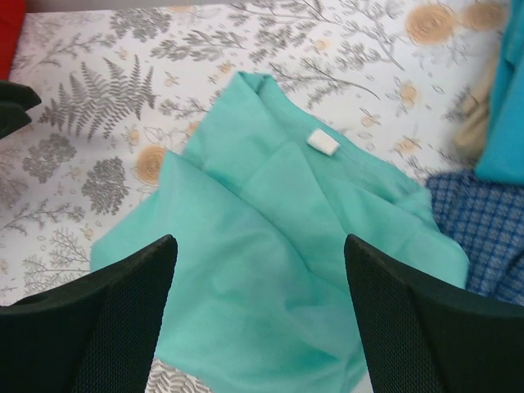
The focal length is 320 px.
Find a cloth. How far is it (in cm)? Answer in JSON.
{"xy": [260, 209], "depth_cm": 27.6}
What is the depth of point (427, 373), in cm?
7.4
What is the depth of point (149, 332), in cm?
11.3
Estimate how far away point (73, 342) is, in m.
0.069
